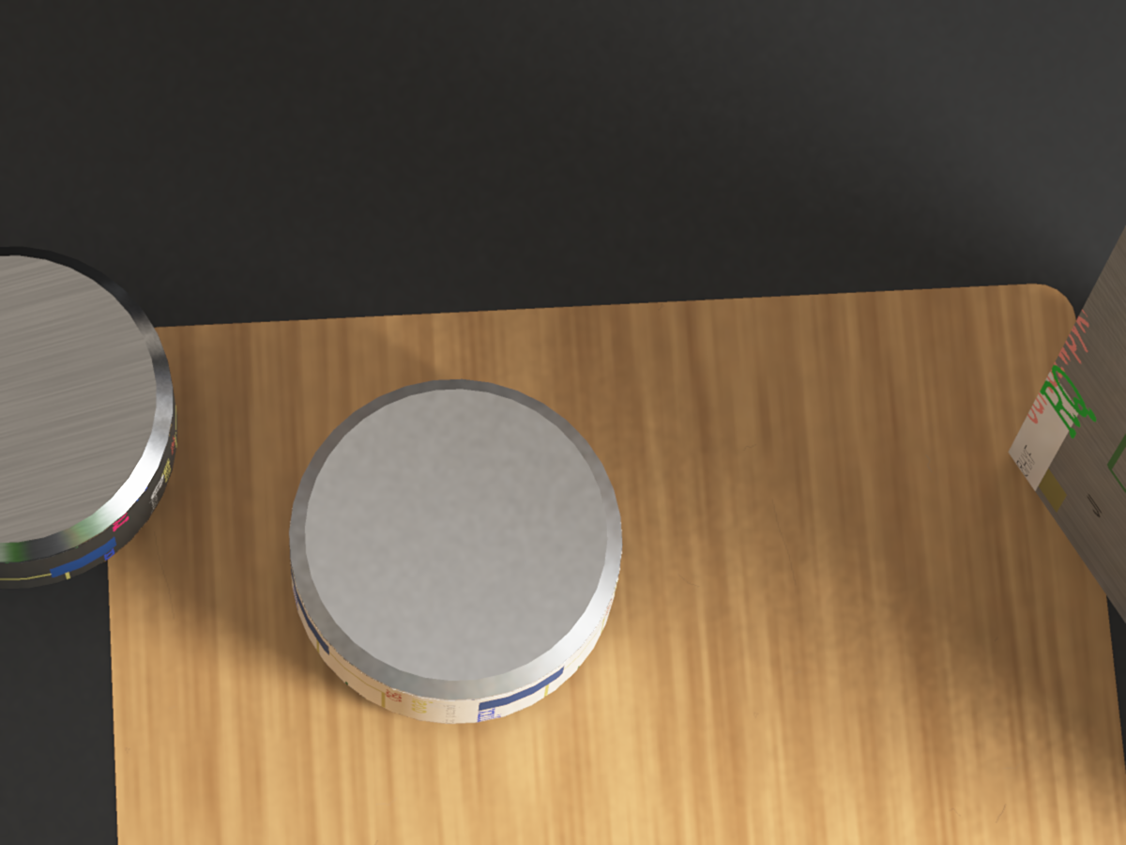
the can at (454, 550) camera range = 1041 mm
pixel (1093, 396) camera distance = 1004 mm
lens-to-pixel (403, 624) distance = 1034 mm
pixel (616, 272) observed depth = 1102 mm
depth at pixel (445, 582) = 1038 mm
